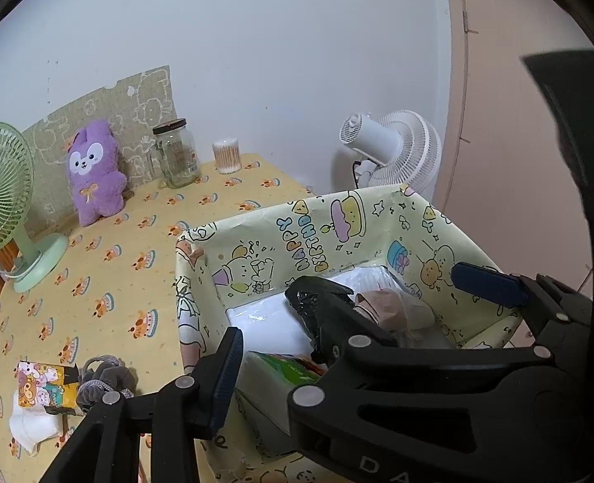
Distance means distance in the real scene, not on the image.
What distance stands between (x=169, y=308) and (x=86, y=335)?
0.393 ft

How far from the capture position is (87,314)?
0.751 feet

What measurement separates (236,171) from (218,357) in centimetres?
50.1

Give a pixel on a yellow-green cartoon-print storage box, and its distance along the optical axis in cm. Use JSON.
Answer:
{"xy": [317, 225], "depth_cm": 20.3}

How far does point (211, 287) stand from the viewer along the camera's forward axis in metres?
0.180

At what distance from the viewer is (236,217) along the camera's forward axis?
17.9 cm

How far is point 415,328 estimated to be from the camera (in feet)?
0.563

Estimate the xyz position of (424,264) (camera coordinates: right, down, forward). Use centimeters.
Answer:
(11.0, 1.7, 19.8)

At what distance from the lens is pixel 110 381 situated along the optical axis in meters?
0.137

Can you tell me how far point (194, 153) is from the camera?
0.482 m

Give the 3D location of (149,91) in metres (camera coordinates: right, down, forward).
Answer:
(-0.327, -0.355, 0.435)

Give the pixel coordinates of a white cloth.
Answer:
[34, 425]

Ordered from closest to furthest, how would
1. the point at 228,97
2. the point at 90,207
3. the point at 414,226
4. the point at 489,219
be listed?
the point at 414,226 → the point at 90,207 → the point at 228,97 → the point at 489,219

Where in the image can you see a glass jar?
[175,153]

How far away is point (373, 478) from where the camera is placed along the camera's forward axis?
0.035 meters

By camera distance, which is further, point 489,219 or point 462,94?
point 489,219

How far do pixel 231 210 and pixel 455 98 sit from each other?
1.040 meters

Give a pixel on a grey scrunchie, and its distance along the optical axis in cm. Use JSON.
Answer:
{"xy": [103, 380], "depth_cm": 13.2}

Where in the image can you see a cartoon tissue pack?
(47,388)

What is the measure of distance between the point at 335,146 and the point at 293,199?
0.449 m

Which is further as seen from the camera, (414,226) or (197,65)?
(197,65)

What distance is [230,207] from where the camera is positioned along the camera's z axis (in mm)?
399

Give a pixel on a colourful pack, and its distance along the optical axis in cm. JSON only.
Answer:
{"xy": [284, 367], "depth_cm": 11.8}
